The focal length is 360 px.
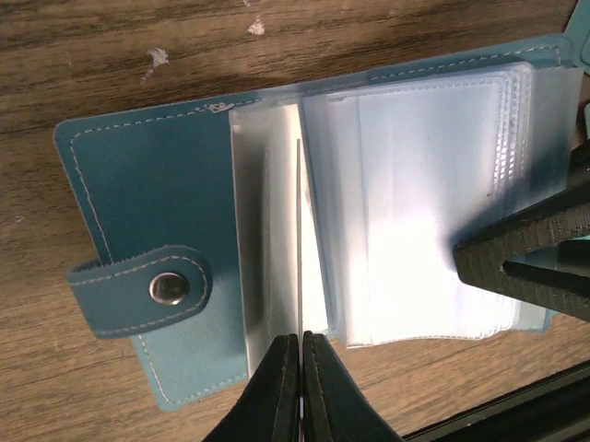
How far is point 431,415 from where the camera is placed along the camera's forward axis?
0.628ft

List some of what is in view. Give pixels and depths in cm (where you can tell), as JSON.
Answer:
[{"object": "matt teal leather-look card holder", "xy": [138, 184], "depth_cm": 11.3}, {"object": "shiny metal snap", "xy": [166, 287]}]

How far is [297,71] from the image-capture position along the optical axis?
0.410ft

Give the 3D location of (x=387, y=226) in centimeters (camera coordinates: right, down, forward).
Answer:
(3.1, 0.1, 12.8)

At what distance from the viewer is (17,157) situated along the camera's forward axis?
0.110 m

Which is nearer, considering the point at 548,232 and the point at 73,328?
the point at 548,232

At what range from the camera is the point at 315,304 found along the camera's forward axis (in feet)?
0.455

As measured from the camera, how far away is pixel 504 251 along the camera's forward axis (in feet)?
0.368

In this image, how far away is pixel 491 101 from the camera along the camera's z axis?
0.104m

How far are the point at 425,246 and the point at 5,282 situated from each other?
0.143m

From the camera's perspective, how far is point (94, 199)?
11.0 cm

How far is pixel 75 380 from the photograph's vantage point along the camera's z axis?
0.439ft

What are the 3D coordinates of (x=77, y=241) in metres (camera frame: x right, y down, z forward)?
(-0.075, 0.006, 0.121)

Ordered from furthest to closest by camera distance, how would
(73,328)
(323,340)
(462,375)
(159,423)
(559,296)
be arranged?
(462,375)
(159,423)
(73,328)
(559,296)
(323,340)

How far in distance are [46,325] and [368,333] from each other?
117 millimetres

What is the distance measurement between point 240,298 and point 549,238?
99mm

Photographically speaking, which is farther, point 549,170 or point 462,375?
point 462,375

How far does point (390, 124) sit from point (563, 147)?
5.3 cm
